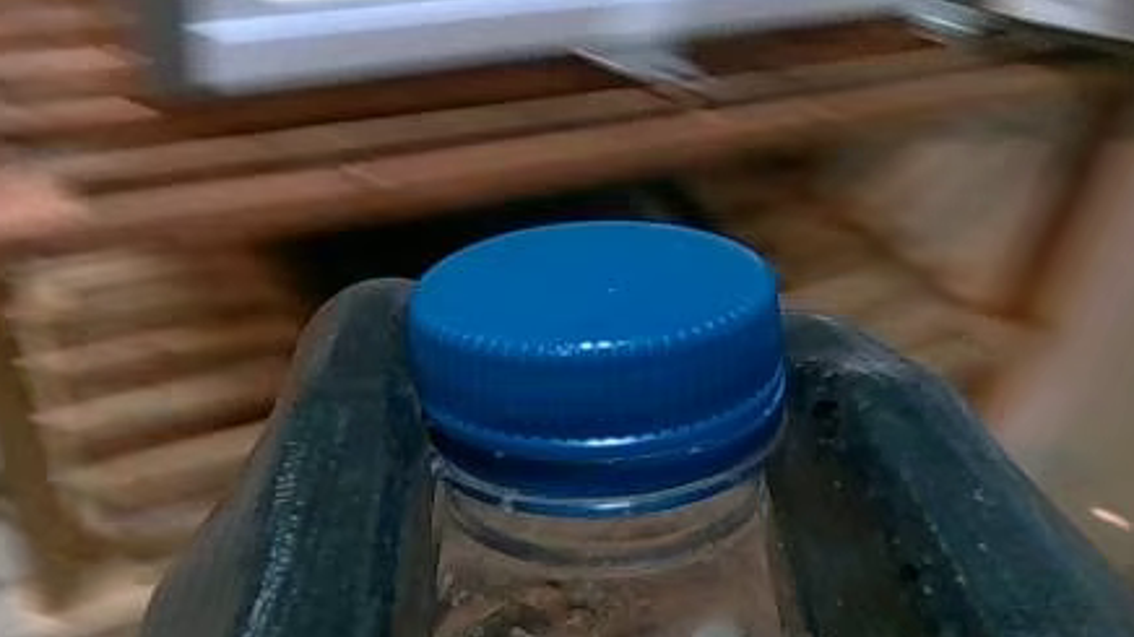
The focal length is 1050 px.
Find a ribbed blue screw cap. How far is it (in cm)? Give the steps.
Position in the image: (599, 339)
Endpoints: (414, 379), (783, 356)
Apparent span = sqrt((783 - 414)^2 + (379 - 356)^2) = 370 px
Actual span: about 2.7 cm
Depth = focal length * actual span / apparent span = 1050 * 2.7 / 370 = 7.7 cm
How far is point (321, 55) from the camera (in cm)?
38.3
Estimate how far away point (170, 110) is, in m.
0.37
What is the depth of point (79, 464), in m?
0.39
